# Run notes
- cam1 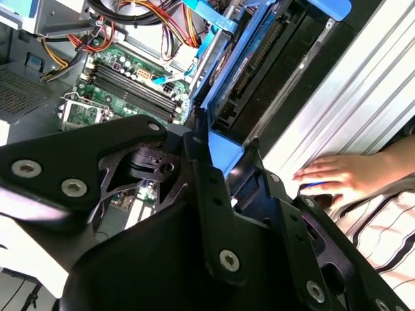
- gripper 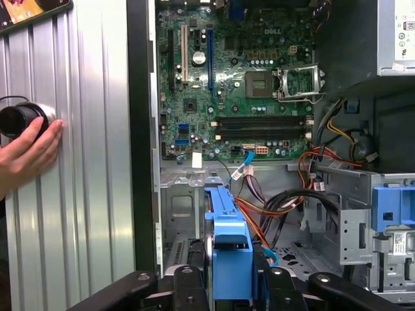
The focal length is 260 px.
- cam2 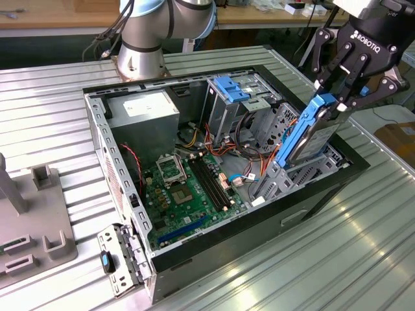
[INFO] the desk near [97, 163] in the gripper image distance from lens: 0.424 m
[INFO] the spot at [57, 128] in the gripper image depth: 0.404 m
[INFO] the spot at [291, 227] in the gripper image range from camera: 0.434 m
